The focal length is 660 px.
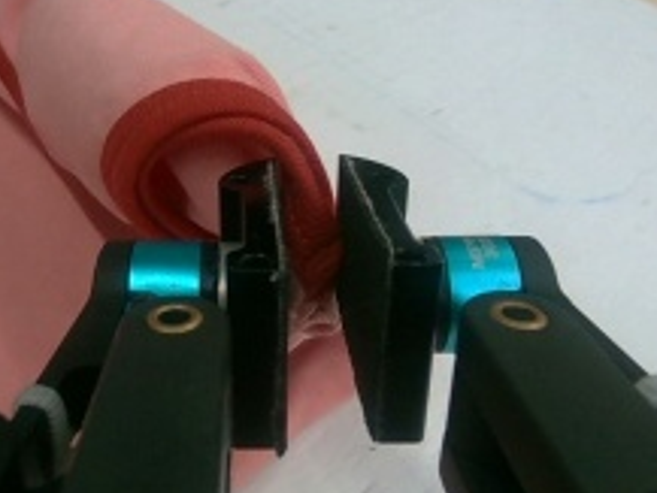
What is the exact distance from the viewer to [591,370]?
0.222 ft

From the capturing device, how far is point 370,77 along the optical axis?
0.982 feet

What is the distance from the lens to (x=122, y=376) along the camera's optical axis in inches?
2.41

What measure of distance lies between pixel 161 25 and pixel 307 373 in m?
0.102

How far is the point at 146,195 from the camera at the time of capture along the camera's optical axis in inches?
5.23

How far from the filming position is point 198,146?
126mm

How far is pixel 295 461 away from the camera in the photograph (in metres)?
0.172

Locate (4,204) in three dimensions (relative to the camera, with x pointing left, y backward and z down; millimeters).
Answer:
(110, -210, -14)

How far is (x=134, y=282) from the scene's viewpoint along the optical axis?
0.270 feet

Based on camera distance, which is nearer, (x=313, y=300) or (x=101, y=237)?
(x=313, y=300)

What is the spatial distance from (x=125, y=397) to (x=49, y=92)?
0.131 m

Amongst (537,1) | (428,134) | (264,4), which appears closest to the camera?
(428,134)

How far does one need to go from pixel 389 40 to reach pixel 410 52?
0.51 inches

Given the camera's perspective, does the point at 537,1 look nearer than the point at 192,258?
No

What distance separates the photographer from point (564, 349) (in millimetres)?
70

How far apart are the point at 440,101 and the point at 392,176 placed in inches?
7.79

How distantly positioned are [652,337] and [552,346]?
17.3cm

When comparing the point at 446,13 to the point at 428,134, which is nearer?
the point at 428,134

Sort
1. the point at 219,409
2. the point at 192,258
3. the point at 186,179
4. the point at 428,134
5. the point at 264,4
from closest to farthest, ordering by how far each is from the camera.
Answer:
the point at 219,409 < the point at 192,258 < the point at 186,179 < the point at 428,134 < the point at 264,4

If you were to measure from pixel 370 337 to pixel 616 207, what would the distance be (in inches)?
8.00

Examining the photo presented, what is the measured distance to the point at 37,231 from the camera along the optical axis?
0.670ft

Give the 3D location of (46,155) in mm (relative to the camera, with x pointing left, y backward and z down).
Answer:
(104, -230, -33)

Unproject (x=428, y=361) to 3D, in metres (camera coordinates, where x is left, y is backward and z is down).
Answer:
(-0.013, -0.089, 0.015)
